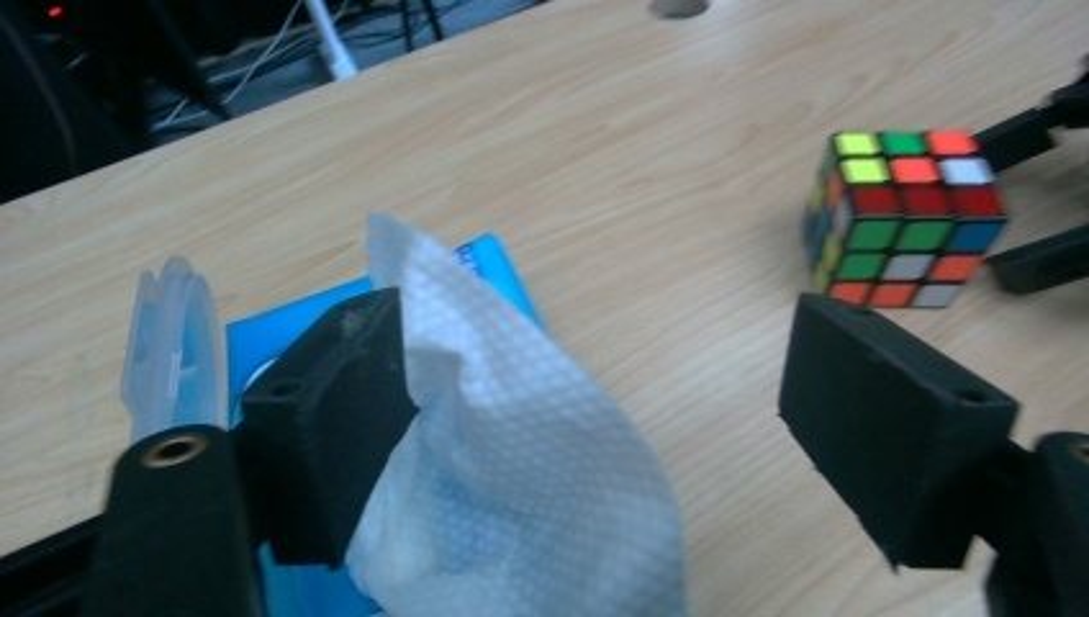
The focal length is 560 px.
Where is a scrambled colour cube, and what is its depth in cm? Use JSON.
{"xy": [905, 217], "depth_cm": 21.4}
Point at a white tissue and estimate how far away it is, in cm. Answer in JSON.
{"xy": [520, 523], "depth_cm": 13.8}
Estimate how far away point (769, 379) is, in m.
0.240
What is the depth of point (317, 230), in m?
0.338
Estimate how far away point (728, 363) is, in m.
0.247
